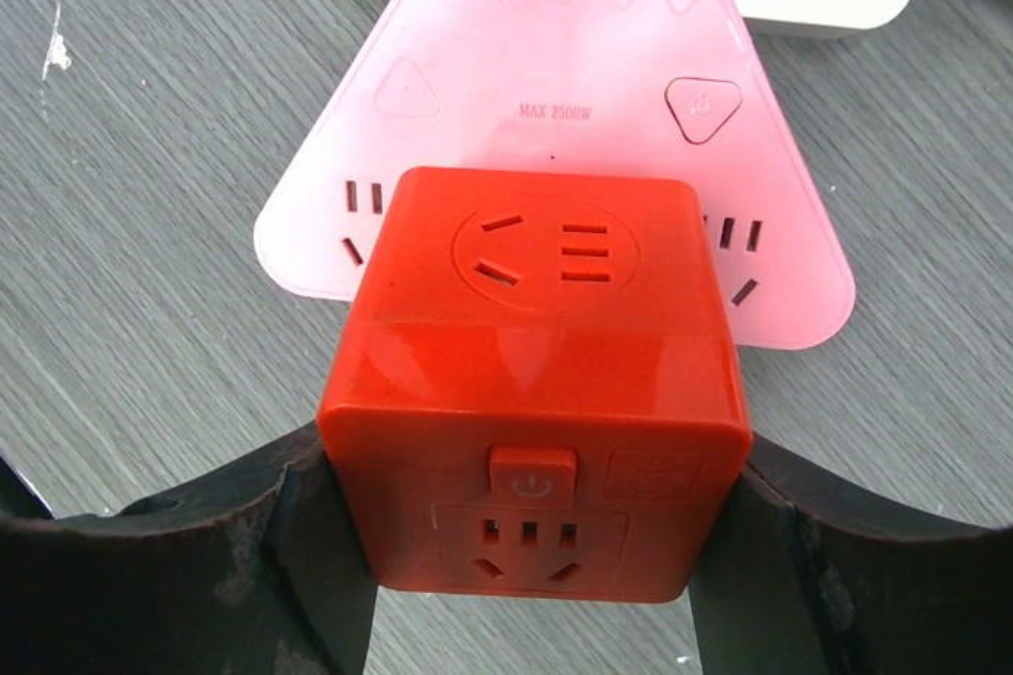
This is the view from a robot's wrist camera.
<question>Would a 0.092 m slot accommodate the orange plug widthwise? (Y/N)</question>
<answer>Y</answer>
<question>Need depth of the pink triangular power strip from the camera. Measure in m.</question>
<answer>approx. 0.133 m</answer>
